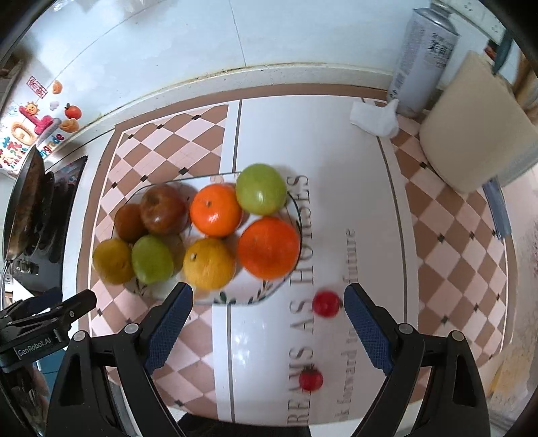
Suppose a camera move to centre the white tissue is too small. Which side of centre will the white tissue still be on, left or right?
right
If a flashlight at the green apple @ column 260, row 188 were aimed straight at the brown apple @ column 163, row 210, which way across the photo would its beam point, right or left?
left
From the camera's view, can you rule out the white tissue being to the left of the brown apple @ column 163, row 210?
yes
